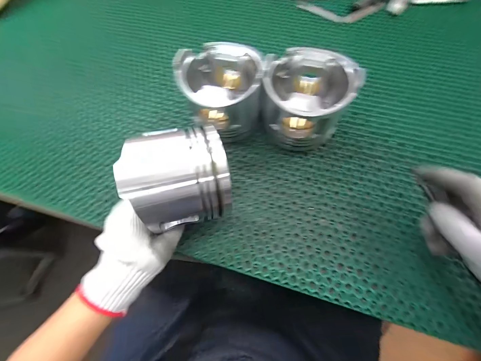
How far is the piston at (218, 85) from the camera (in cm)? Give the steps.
Edges: (225, 42), (225, 142)
Physical size ≈ 14.6 cm
Size in pixels = 142 − 42 = 100 px
Focal length ≈ 210 px
Distance = focal length × physical size ÷ size in pixels = 210 × 14.6 ÷ 100 = 30.7 cm
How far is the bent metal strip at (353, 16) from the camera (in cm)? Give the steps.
Edges: (296, 6), (385, 4)
Physical size ≈ 18.4 cm
Size in pixels = √((385 − 296)² + (6 − 4)²) = 89 px
Distance = focal length × physical size ÷ size in pixels = 210 × 18.4 ÷ 89 = 43.4 cm
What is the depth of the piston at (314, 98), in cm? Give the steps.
Edges: (262, 78), (365, 78)
Physical size ≈ 14.6 cm
Size in pixels = 365 − 262 = 103 px
Distance = focal length × physical size ÷ size in pixels = 210 × 14.6 ÷ 103 = 29.8 cm
